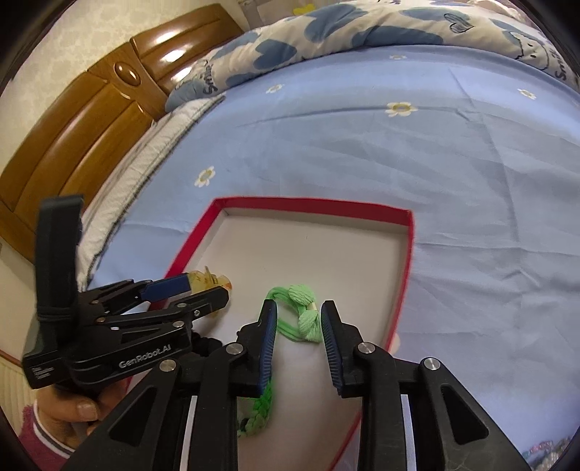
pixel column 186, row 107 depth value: 54.8 centimetres.
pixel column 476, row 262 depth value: 12.5 centimetres.
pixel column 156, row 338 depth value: 9.5 centimetres.
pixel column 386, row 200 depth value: 18.4 centimetres.
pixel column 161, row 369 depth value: 6.2 centimetres.
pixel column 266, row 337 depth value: 9.0 centimetres.
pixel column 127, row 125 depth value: 63.8 centimetres.
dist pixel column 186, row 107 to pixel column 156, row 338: 73.0 centimetres.
